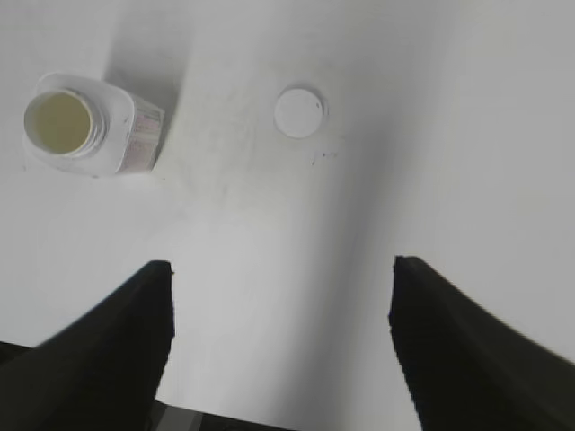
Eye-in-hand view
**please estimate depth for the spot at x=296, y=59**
347 mm

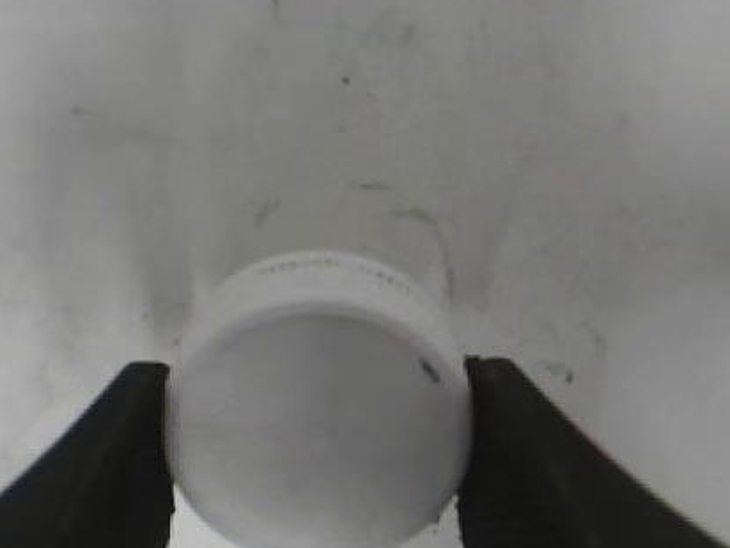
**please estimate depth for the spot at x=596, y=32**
119 mm

